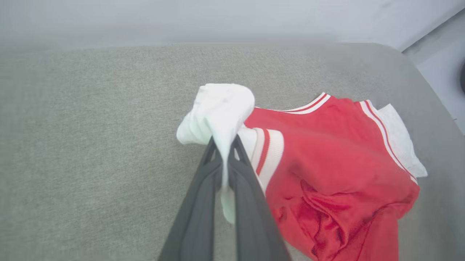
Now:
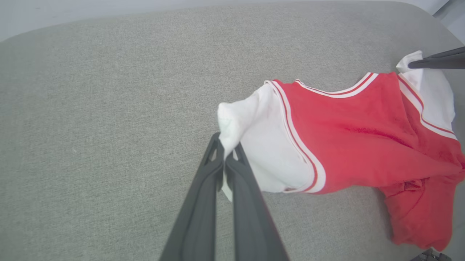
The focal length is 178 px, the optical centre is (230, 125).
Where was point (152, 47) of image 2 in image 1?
[87, 123]
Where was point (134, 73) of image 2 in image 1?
[56, 171]
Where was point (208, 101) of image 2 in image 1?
[158, 217]
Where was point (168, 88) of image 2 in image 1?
[103, 197]
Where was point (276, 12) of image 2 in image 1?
[256, 67]
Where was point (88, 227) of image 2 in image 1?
out of view
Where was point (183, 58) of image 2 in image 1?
[129, 143]
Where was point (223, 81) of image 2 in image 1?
[181, 182]
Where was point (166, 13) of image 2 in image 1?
[115, 63]
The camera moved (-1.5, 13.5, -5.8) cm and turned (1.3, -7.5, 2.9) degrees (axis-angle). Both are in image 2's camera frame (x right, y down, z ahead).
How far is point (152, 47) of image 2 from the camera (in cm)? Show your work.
Match in image 1: (87, 123)
Lens distortion: small
Corrected for the turn = (87, 123) rotated by (-1.3, 7.5, -2.9) degrees = (122, 133)
Disparity in y = 133 - 47 = 86 px
Pixels from centre = 133 - 125 = 8 px
Depth = (focal length * move down - pixels from centre * move ahead) / disparity = (178 * 13.5 - 8 * (-5.8)) / 86 = (2403 - (-46.4)) / 86 = 2449.4 / 86 = 28.5 cm
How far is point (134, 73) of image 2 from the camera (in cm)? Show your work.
Match in image 1: (56, 171)
Lens distortion: too large to triangulate
Depth: about 25.4 cm
